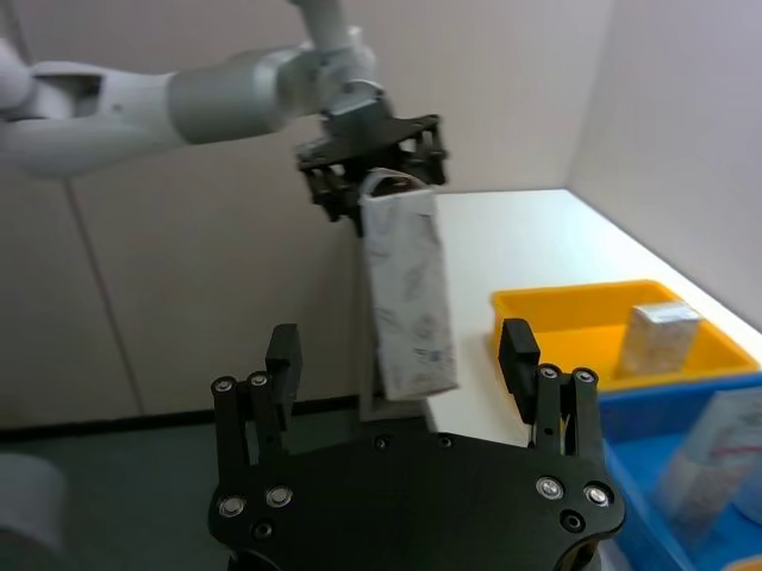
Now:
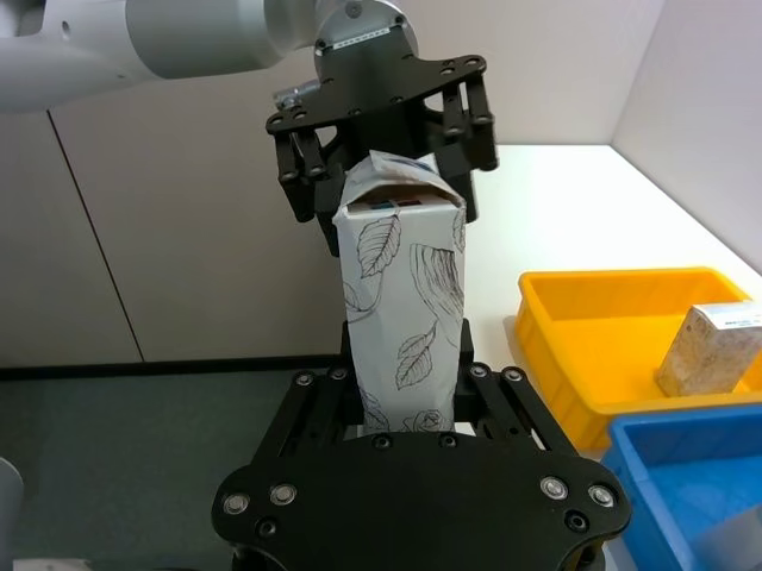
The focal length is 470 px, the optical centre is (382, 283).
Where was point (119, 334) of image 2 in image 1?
[119, 389]
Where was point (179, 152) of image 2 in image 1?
[181, 212]
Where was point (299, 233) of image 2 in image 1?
[292, 281]
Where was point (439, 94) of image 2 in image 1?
[411, 140]
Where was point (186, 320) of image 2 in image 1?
[185, 371]
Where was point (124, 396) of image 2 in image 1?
[123, 451]
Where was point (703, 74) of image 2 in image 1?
[631, 124]
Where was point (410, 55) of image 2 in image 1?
[388, 116]
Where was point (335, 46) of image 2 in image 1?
[336, 113]
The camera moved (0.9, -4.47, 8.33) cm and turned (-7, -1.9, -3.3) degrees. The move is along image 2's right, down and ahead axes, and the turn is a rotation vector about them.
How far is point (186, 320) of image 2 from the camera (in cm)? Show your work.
Same point in image 1: (185, 371)
Lens distortion: small
With the camera's turn undone = (185, 371) rotated by (7, 1.9, 3.3) degrees = (203, 301)
Parallax in y = 301 - 320 = -19 px
Pixels from centre = 301 - 283 = 18 px
Depth = (focal length * move down - pixels from centre * move ahead) / parallax = (470 * (-4.47) - 18 * 8.33) / (-19) = (-2100.9 - 149.94) / (-19) = -2250.84 / (-19) = 118.5 cm
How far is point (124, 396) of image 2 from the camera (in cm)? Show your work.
Same point in image 1: (123, 451)
Lens distortion: small
With the camera's turn undone = (123, 451) rotated by (7, 1.9, 3.3) degrees = (144, 373)
Parallax in y = 373 - 396 = -23 px
Pixels from centre = 373 - 283 = 90 px
Depth = (focal length * move down - pixels from centre * move ahead) / parallax = (470 * (-4.47) - 90 * 8.33) / (-23) = (-2100.9 - 749.7) / (-23) = -2850.6 / (-23) = 123.9 cm
